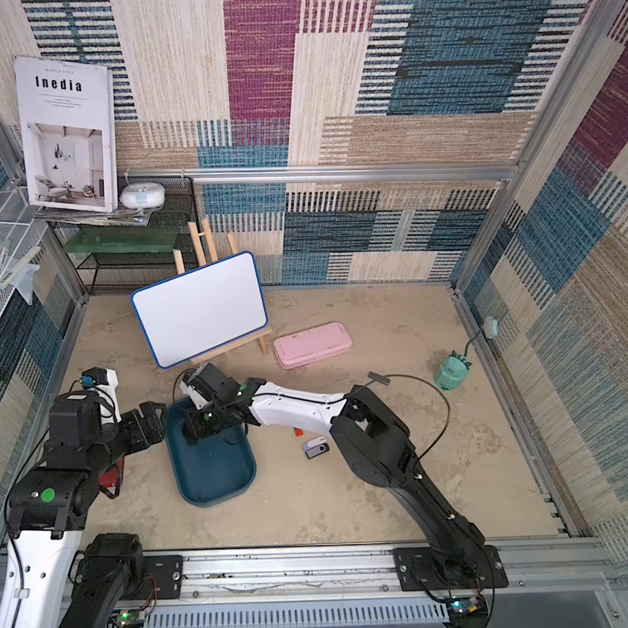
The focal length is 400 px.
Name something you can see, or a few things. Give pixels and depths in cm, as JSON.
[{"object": "Inedia magazine", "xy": [69, 108], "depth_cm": 77.2}, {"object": "pink pencil case", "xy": [315, 343], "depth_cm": 107.0}, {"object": "aluminium front rail", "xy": [332, 587], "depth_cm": 74.3}, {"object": "white round device", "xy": [139, 194], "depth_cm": 88.8}]
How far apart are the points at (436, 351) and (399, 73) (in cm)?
67.5
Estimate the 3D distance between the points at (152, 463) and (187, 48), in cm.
85.7
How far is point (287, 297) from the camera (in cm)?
122.0
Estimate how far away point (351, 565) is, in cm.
77.1
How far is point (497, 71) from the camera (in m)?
0.806
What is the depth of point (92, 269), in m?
1.177
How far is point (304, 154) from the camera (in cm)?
93.9
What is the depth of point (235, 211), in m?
1.067
